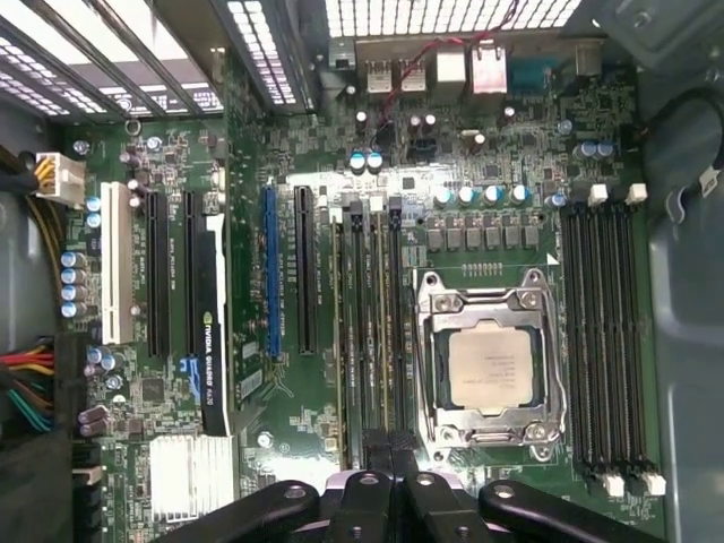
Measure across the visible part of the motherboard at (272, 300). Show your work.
Real size ≈ 31.6 cm
Edge pixels: (69, 303), (648, 295)
Apparent size = √((648 - 69)² + (303 - 295)²) = 579 px
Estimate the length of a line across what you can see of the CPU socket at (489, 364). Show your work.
Real size ≈ 8.3 cm
Edge pixels: (488, 288), (492, 444)
Apparent size = √((492 - 488)² + (444 - 288)²) = 156 px
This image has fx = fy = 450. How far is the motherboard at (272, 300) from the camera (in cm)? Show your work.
Depth = focal length · real size / apparent size = 450 · 31.6 / 579 = 24.6 cm
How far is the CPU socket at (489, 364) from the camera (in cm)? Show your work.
Depth = focal length · real size / apparent size = 450 · 8.3 / 156 = 23.9 cm
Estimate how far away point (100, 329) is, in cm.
24.2
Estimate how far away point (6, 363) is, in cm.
20.1
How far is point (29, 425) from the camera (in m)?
0.21
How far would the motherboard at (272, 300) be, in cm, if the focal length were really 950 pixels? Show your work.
Depth = focal length · real size / apparent size = 950 · 31.6 / 579 = 51.8 cm
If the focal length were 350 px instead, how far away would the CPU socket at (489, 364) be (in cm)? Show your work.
Depth = focal length · real size / apparent size = 350 · 8.3 / 156 = 18.6 cm
